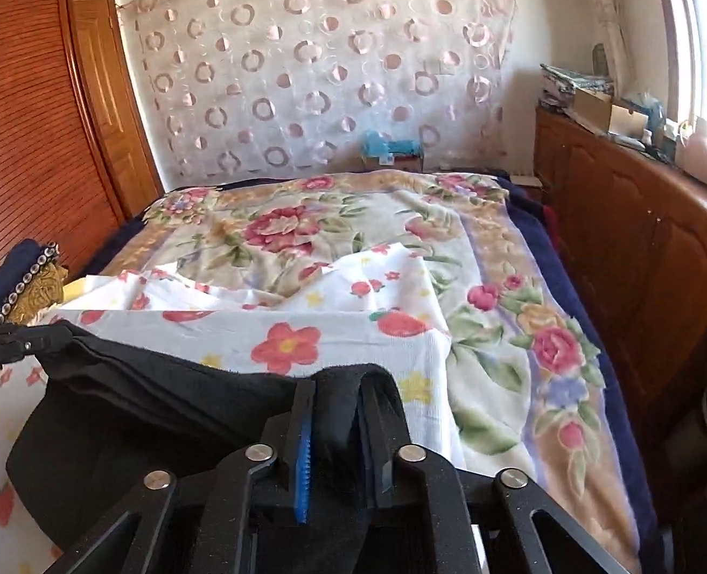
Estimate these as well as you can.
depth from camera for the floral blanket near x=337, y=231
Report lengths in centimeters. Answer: about 95cm
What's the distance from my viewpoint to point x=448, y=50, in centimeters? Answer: about 135cm
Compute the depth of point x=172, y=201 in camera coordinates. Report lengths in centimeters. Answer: about 124cm
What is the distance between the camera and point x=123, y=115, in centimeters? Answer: about 151cm
